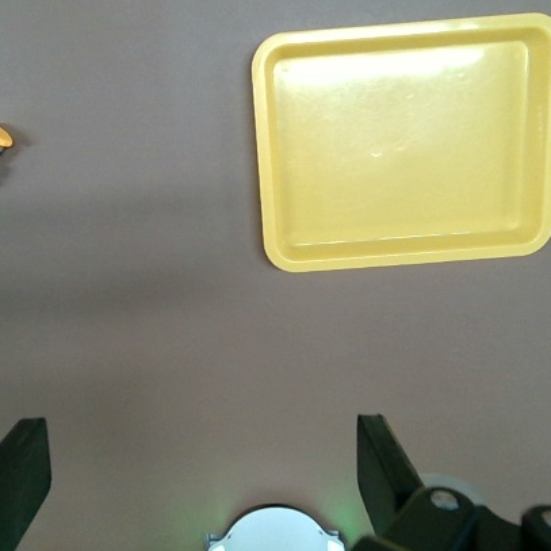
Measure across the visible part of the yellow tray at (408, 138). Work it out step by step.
Actual size ≈ 26.2 cm
Opposite edges: (406, 25), (423, 261)
Size in the image = sqrt((423 - 406)^2 + (261 - 25)^2) = 237 px
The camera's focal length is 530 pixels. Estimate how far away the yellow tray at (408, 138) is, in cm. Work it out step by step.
Depth = focal length * actual size / size in the image = 530 * 26.2 / 237 = 58.6 cm
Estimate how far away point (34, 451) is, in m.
0.139
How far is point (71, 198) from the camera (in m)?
0.618
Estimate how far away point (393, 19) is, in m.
0.570
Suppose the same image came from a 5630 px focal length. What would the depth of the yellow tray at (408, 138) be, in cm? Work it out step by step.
Depth = focal length * actual size / size in the image = 5630 * 26.2 / 237 = 622.4 cm
